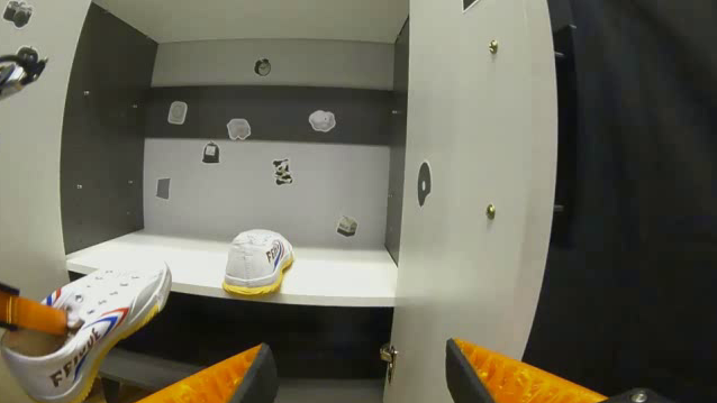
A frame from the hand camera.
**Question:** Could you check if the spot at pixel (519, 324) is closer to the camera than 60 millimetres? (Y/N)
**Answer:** N.

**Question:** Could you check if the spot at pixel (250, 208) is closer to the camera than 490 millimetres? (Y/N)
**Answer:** N.

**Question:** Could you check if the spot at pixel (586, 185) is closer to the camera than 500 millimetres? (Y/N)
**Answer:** N.

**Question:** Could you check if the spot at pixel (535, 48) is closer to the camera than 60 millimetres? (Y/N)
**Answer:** N.

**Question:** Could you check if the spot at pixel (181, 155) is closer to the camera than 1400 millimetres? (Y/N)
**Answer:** Y.

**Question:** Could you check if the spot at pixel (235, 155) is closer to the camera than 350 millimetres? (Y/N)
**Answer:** N.

